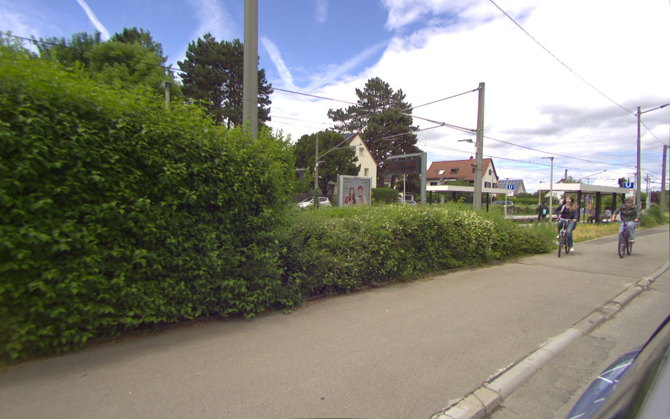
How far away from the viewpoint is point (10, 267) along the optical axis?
2.96 meters

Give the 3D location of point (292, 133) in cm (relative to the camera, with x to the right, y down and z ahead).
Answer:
(-79, -144, 721)

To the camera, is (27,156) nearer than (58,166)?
Yes

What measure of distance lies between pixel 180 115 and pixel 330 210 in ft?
14.3

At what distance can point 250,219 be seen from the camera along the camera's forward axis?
4438mm

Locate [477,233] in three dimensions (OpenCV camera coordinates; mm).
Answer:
(3590, 643, 8436)

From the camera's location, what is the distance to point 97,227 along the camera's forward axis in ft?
10.9

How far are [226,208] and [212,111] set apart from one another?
1116mm

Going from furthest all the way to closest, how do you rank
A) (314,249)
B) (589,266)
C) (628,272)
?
(589,266) → (628,272) → (314,249)

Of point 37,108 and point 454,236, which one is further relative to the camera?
point 454,236

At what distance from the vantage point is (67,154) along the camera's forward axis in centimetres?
310

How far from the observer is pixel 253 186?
14.6 ft

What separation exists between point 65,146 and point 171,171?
35.8 inches

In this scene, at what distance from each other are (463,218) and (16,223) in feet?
25.4

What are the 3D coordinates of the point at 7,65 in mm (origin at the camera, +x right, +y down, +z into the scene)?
(-2739, -1141, 2940)

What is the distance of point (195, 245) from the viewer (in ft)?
13.1

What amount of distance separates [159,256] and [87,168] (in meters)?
1.08

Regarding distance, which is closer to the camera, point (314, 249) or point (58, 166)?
point (58, 166)

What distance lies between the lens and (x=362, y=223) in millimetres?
6373

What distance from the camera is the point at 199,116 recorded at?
4.31m

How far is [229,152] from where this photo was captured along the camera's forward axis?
13.7 feet

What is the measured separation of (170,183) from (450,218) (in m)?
6.02

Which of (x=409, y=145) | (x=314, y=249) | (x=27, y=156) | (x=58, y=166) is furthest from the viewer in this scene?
(x=409, y=145)
